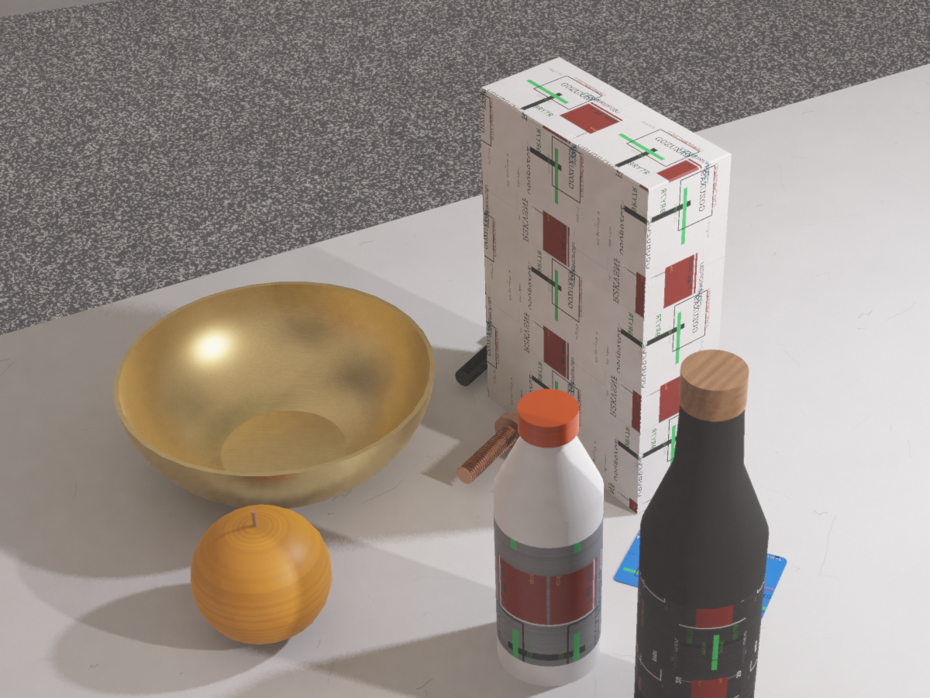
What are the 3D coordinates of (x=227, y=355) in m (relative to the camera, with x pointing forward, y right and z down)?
(1.163, -0.151, 0.004)

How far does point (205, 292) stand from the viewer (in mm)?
1270

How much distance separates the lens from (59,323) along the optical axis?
4.085 ft

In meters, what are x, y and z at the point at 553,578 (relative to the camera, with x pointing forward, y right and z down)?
(0.918, 0.045, 0.115)

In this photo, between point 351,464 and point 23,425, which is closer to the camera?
point 351,464

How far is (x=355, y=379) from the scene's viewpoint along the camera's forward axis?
3.794 ft

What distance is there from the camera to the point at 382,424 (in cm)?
112.6

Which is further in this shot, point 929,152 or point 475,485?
point 929,152

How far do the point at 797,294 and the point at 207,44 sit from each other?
77.58 inches

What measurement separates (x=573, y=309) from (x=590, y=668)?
205 mm

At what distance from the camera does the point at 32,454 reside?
1133mm

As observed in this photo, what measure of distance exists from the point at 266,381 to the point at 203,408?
46mm

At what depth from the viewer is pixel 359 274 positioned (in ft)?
4.209

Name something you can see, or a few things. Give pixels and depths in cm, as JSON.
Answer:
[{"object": "bowl", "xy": [276, 392], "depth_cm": 116.4}, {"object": "box", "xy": [599, 260], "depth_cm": 100.1}]

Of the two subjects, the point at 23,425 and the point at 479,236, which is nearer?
the point at 23,425

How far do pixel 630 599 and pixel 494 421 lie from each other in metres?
0.177

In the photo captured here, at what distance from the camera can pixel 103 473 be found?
3.662ft

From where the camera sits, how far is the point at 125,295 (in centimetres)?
245.8
